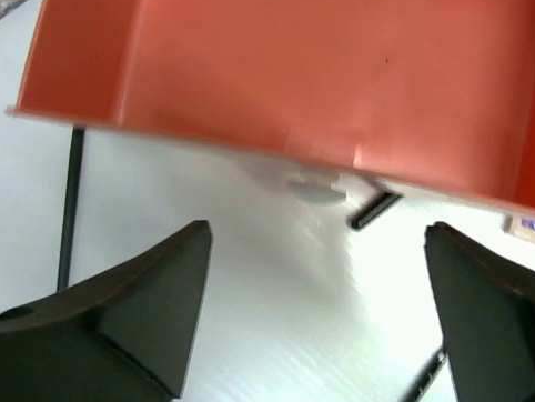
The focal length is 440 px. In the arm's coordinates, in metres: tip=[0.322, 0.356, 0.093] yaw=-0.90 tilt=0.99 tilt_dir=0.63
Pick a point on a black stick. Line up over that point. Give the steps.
Black stick: at (69, 212)
Where the gripper would land: (306, 229)
Offset right in the image ≈ -0.134 m
Offset up in the image ≈ 0.010 m
Image right, in the arm's axes = (cos(yaw), sin(yaw)) = (cos(-0.90), sin(-0.90)) = (0.622, -0.783)
Image up, in the arm's axes = (-sin(yaw), cos(yaw)) = (0.783, 0.622)
Move = offset right * image right + offset up * image up = -0.134 * (0.622, -0.783) + 0.010 * (0.783, 0.622) = (-0.076, 0.111) m
Target = tip + move = (0.322, 0.356) + (-0.076, 0.111) = (0.246, 0.467) m
Length of the move = sqrt((-0.076)^2 + 0.111^2) = 0.135 m
Lined up before moving (within 0.02 m)? 0.135 >= 0.02, so no
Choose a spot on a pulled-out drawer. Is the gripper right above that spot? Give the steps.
Pulled-out drawer: at (329, 19)
Where the gripper would land: (306, 229)
Offset right in the image ≈ 0.007 m
Offset up in the image ≈ 0.091 m
Image right, in the arm's axes = (cos(yaw), sin(yaw)) = (cos(-0.90), sin(-0.90)) = (0.622, -0.783)
Image up, in the arm's axes = (-sin(yaw), cos(yaw)) = (0.783, 0.622)
Move = offset right * image right + offset up * image up = 0.007 * (0.622, -0.783) + 0.091 * (0.783, 0.622) = (0.076, 0.051) m
Target = tip + move = (0.322, 0.356) + (0.076, 0.051) = (0.398, 0.407) m
Length of the move = sqrt(0.076^2 + 0.051^2) = 0.092 m
Lined up (within 0.02 m)? 0.092 >= 0.02, so no
